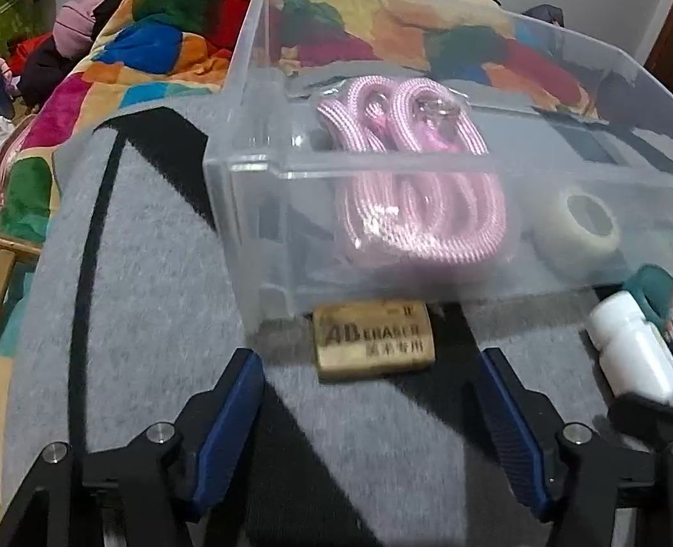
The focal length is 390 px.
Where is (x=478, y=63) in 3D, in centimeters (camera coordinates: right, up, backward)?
(8.8, 13.3, -21.1)

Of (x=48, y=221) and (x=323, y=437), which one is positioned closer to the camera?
(x=323, y=437)

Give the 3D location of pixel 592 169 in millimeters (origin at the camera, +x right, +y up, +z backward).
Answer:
(72, 29, -92)

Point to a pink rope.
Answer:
[420, 200]

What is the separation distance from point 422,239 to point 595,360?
0.10 m

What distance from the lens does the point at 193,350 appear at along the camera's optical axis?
0.13 metres

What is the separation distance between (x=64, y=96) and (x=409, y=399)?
1.780 feet

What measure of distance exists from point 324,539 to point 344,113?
0.538 feet

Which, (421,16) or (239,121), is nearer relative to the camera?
(239,121)

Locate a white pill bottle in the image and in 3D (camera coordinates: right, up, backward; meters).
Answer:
(633,346), at (0.111, -0.030, -0.116)

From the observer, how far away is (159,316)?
13.4cm

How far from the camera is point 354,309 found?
0.435 ft

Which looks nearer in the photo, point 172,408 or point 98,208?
point 172,408

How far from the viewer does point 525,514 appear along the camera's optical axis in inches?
4.02

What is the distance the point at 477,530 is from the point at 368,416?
0.177 ft

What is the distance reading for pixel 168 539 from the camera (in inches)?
1.97

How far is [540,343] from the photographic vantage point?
14.1cm

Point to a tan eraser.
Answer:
(375, 344)

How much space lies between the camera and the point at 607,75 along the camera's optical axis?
0.697 feet

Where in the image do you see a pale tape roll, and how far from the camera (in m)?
(579,225), 0.112 m

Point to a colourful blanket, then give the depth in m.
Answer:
[164, 22], 0.464 m

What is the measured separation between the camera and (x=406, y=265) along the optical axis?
11.9 centimetres

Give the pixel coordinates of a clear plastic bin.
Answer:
[619,104]
